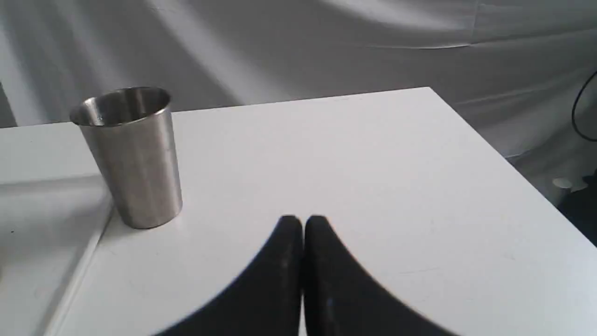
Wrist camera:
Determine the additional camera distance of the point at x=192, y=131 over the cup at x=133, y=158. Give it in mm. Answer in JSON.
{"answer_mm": 234}
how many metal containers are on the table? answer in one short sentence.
there is one metal container on the table.
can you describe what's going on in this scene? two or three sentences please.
a shiny metal cup stands toward the left of a mostly empty white table. a dark, blurry gripper part pokes up from the bottom edge, and there's a grey backdrop behind the table. something pale and flat sits at the left edge.
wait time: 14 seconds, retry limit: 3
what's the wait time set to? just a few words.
14 seconds
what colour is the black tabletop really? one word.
white
